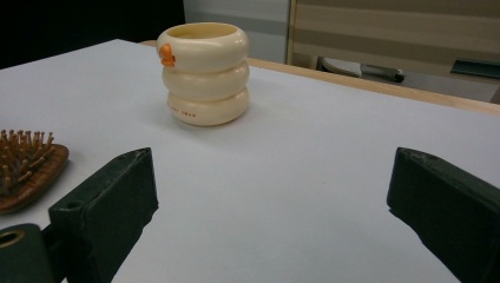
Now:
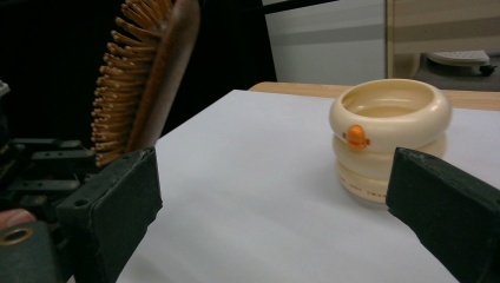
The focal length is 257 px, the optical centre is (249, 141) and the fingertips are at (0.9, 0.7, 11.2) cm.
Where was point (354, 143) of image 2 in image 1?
[165, 60]
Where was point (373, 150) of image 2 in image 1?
[181, 69]
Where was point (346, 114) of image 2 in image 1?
[165, 37]
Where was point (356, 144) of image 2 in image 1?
[166, 61]
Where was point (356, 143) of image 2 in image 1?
[166, 60]
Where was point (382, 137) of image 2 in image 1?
[184, 54]
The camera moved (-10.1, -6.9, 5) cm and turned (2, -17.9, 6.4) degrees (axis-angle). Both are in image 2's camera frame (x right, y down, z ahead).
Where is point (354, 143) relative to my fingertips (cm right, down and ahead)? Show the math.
Match in image 1: (165, 60)
Lens distortion: small
Without the rotation = (165, 60) rotated by (-2, 17.9, -6.4) degrees = (241, 79)
Shift in x = 241 - 354 = -113 px
Pixels from centre = 241 - 249 = -8 px
Depth = (focal length * move right - pixels from centre * move ahead) / shift = (257 * (-10.1) - (-8) * 5) / (-113) = (-2595.7 - (-40)) / (-113) = -2555.7 / (-113) = 22.6 cm
Right of the camera = (x - centre x) * depth / focal length = (354 - 249) * 22.6 / 257 = 9.2 cm
Down from the camera = (y - centre y) * depth / focal length = (143 - 141) * 22.6 / 257 = 0.2 cm
From the fingertips = (right, down, depth) - fingertips = (9.2, 0.2, 22.6) - (0.9, 0.7, 11.2) = (8.3, -0.5, 11.4) cm
Between the fingers? no
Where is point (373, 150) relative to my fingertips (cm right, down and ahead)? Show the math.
Match in image 1: (181, 69)
Lens distortion: small
Without the rotation = (181, 69) rotated by (-2, 17.9, -6.4) degrees = (256, 84)
Shift in x = 256 - 373 = -117 px
Pixels from centre = 256 - 249 = 7 px
Depth = (focal length * move right - pixels from centre * move ahead) / shift = (257 * (-10.1) - 7 * 5) / (-117) = (-2595.7 - 35) / (-117) = -2630.7 / (-117) = 22.5 cm
Right of the camera = (x - centre x) * depth / focal length = (373 - 249) * 22.5 / 257 = 10.9 cm
Down from the camera = (y - centre y) * depth / focal length = (150 - 141) * 22.5 / 257 = 0.8 cm
From the fingertips = (right, down, depth) - fingertips = (10.9, 0.8, 22.5) - (0.9, 0.7, 11.2) = (10.0, 0.1, 11.3) cm
Between the fingers? no
